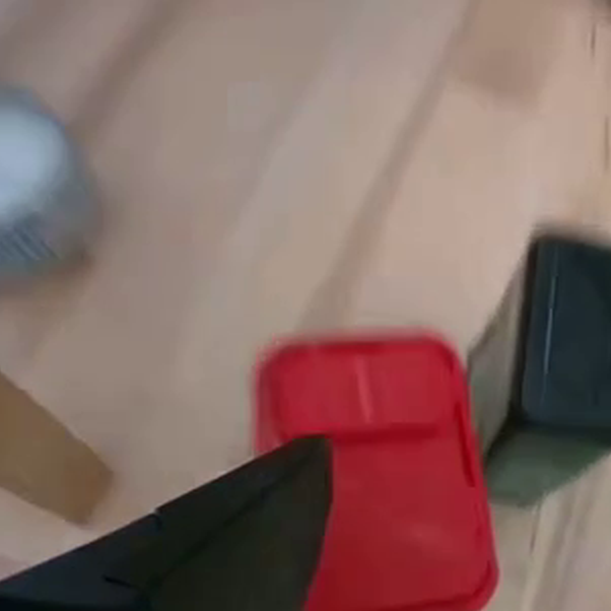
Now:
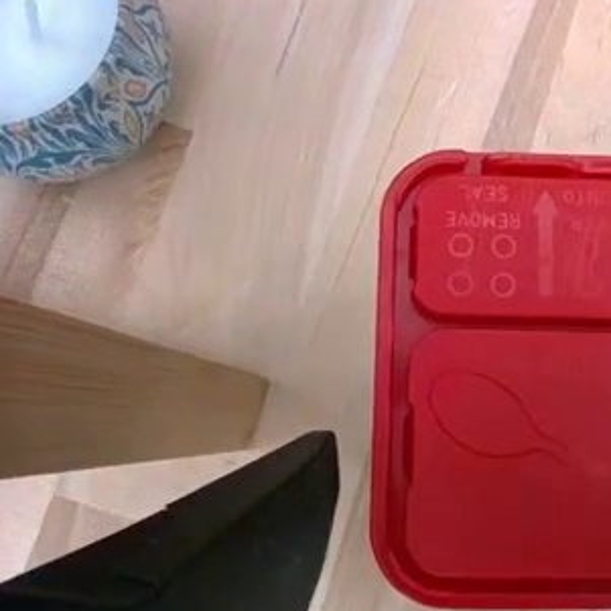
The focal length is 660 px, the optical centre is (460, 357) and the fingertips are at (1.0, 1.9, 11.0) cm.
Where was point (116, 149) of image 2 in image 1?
[44, 259]
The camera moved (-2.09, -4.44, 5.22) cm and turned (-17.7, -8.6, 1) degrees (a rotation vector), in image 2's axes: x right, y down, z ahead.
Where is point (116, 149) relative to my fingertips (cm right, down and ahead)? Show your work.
Match in image 1: (44, 259)
Lens distortion: small
Without the rotation = (44, 259) rotated by (17.7, 8.6, -1) degrees = (137, 58)
Parallax in y = 58 − 149 = -91 px
Pixels from centre = 58 − 357 = -299 px
Depth = (focal length × move down − pixels from centre × move ahead) / parallax = (660 × (-4.44) − (-299) × 5.22) / (-91) = (-2930.4 − (-1560.78)) / (-91) = -1369.62 / (-91) = 15.1 cm
Right of the camera = (x − centre x) × depth / focal length = (116 − 460) × 15.1 / 660 = -7.9 cm
Down from the camera = (y − centre y) × depth / focal length = (149 − 357) × 15.1 / 660 = -4.8 cm
From the fingertips = (right, down, depth) − fingertips = (-7.9, -4.8, 15.1) − (1.0, 1.9, 11.0) = (-8.9, -6.7, 4.1) cm
Between the fingers? no
